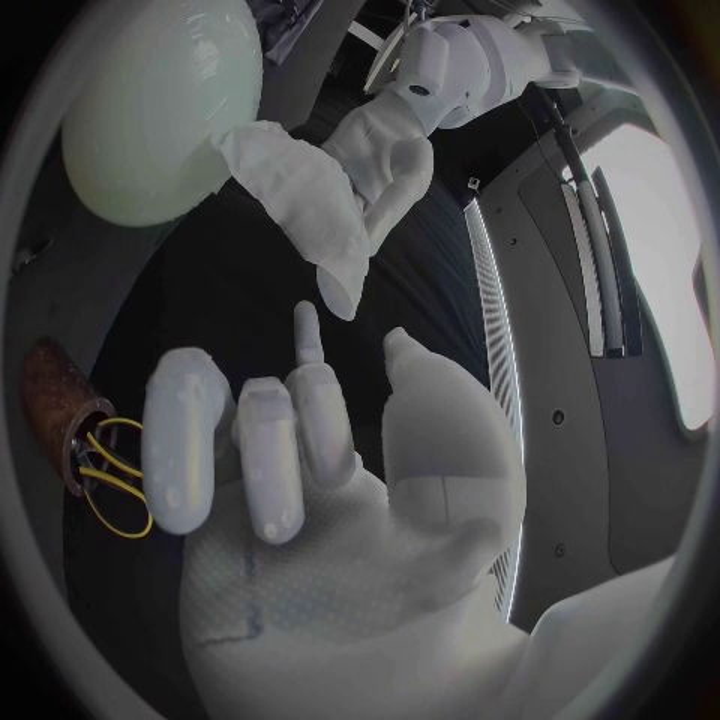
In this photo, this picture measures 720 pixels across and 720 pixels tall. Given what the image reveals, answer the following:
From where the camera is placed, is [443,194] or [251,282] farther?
[443,194]

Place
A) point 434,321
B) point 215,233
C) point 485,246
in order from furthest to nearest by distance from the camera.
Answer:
point 485,246
point 434,321
point 215,233

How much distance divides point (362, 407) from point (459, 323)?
1001 millimetres

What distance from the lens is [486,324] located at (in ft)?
5.16

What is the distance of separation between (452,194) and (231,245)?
2749 millimetres

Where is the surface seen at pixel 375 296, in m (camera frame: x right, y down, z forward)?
(0.092, -0.222, 0.864)

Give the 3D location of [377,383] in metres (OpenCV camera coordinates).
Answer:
(0.085, 0.072, 0.752)

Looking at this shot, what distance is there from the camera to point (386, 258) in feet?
3.20

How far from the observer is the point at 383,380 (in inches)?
30.42

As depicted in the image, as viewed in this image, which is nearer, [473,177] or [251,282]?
[251,282]

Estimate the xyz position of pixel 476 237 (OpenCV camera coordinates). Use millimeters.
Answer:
(1415, -1136, 1942)

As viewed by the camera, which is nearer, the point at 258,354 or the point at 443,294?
the point at 258,354

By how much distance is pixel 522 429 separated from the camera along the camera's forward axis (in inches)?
42.81

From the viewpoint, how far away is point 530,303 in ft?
4.13

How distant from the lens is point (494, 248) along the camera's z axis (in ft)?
5.62

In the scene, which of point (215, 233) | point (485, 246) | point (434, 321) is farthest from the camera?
point (485, 246)

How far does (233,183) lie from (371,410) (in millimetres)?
879

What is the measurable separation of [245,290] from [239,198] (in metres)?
0.33

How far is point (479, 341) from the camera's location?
146.5 centimetres

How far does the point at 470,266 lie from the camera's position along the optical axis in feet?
5.74

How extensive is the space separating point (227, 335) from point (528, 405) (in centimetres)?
171.8

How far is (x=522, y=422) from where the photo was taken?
3.613 ft

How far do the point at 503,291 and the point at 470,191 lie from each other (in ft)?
4.71
